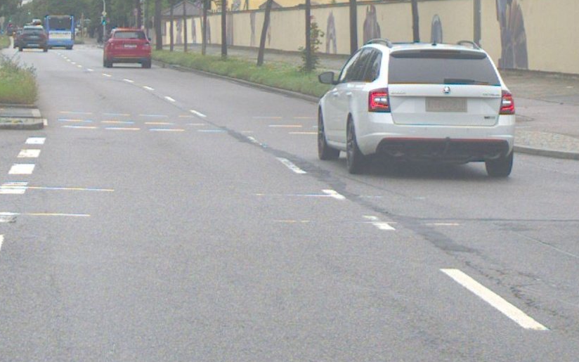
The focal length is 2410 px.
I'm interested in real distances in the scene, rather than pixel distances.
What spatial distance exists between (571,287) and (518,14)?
173 ft

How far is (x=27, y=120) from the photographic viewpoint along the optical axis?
117ft

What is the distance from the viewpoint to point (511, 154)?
24.7 m

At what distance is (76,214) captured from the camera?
19.5 metres

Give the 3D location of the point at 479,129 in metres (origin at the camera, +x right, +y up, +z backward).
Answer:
(1.92, 0.52, -24.56)

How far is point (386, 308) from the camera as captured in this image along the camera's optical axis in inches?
535

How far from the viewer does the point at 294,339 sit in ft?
39.3

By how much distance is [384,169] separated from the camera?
83.2 ft

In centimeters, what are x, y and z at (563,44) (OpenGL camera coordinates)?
(694, 344, -6148)

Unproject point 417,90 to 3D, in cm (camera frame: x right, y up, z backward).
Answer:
(130, 92, -2465)

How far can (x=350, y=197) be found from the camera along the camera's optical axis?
73.1 ft

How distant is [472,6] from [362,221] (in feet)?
181

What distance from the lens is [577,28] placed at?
2362 inches

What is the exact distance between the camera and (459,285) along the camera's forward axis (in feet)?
48.7
